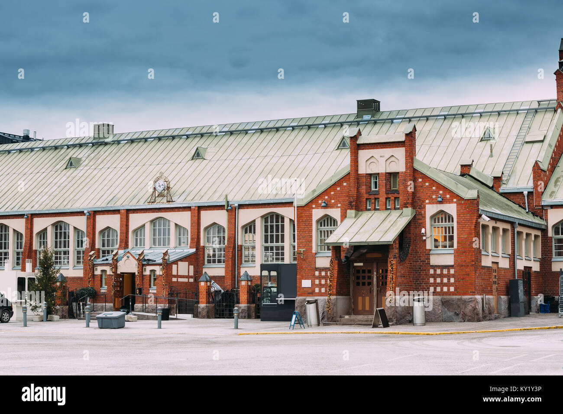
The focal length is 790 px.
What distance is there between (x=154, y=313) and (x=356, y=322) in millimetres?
15217

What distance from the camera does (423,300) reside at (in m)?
36.6

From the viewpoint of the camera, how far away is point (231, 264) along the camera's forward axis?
50125mm

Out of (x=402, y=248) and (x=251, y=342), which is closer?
(x=251, y=342)

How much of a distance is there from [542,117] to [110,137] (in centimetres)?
3503

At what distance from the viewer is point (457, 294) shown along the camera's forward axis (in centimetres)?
3631

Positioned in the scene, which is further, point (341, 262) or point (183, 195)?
point (183, 195)

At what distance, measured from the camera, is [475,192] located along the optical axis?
119ft

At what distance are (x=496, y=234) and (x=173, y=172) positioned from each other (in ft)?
86.7

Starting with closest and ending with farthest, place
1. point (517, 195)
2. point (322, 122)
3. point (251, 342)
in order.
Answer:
point (251, 342)
point (517, 195)
point (322, 122)

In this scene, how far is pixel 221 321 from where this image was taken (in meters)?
44.8

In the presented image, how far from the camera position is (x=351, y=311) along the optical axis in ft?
127

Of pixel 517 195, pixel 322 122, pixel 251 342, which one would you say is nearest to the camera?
pixel 251 342

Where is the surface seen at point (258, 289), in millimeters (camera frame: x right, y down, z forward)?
(-1396, 4946, 47594)

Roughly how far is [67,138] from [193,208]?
21.7 meters

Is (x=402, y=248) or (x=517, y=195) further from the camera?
(x=517, y=195)

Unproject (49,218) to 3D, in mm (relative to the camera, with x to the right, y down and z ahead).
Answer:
(-16879, 865, 57375)

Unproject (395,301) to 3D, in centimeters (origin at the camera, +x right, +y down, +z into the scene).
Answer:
(515, 428, 3575)

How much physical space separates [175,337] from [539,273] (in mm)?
22963

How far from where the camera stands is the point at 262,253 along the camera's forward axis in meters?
49.8

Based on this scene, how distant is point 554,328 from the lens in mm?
31938

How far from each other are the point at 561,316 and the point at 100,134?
43.1m

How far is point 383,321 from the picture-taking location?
1337 inches
